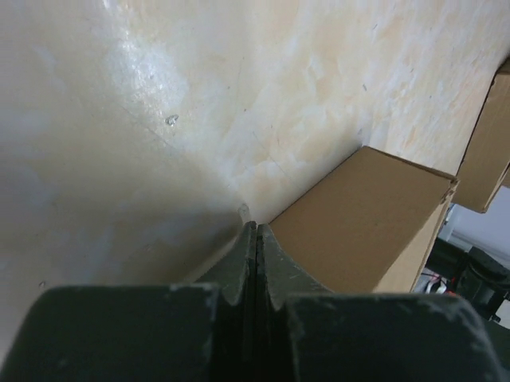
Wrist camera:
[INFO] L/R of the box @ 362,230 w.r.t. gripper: right
